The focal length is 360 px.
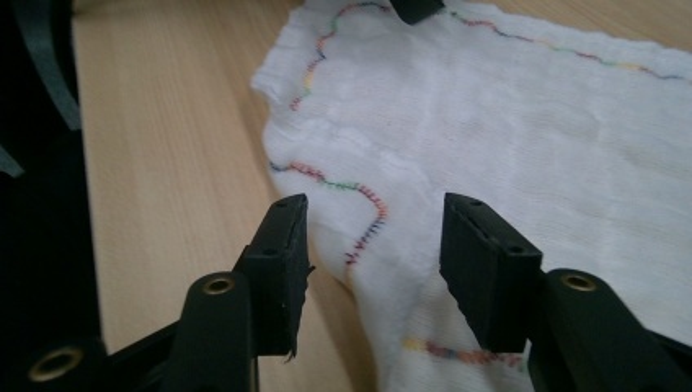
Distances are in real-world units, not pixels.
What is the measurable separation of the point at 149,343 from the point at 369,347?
9.3cm

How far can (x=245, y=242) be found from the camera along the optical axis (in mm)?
160

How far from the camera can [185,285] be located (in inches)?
5.91

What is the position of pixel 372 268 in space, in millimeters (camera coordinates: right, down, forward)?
(12, 32, 153)

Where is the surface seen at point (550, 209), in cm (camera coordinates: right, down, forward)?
(9.8, 0.7, 16.8)

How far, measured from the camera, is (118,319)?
143 mm

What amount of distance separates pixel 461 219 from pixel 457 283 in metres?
0.02

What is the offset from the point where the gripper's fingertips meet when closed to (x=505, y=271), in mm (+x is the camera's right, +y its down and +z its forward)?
(23, 9, -41)

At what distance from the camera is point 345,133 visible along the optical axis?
0.19 m

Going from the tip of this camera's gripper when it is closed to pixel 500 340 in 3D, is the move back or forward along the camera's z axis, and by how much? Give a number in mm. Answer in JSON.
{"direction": "back", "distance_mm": 36}

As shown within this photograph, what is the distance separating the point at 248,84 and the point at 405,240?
132 millimetres

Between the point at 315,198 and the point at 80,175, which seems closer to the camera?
the point at 315,198

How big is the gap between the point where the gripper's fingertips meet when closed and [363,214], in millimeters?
54

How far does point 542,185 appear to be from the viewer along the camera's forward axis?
0.575 feet

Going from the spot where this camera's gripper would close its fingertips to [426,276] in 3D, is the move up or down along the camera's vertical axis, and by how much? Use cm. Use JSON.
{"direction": "down", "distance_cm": 2.8}

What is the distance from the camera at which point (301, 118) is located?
198mm

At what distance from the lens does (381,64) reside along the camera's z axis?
0.725 ft

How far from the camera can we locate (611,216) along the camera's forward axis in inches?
6.54

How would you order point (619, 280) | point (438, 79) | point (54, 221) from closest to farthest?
1. point (619, 280)
2. point (438, 79)
3. point (54, 221)

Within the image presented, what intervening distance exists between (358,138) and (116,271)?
130 mm

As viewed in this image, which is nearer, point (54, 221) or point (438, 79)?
point (438, 79)

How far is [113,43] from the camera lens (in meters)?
0.23

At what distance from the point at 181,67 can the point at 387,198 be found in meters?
0.15

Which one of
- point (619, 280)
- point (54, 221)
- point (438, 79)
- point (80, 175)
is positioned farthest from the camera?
point (80, 175)

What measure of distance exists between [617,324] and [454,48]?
8.29 inches

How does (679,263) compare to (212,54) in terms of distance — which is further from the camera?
(212,54)

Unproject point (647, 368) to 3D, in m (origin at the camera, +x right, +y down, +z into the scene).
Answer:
(0.041, 0.023, 0.048)
